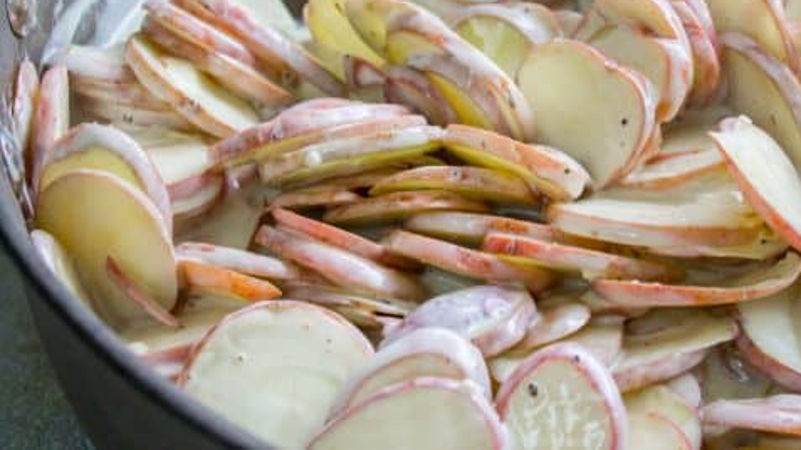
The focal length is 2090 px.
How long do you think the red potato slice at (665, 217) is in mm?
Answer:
Approx. 55 mm
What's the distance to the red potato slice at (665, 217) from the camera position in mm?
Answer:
Approx. 549 mm
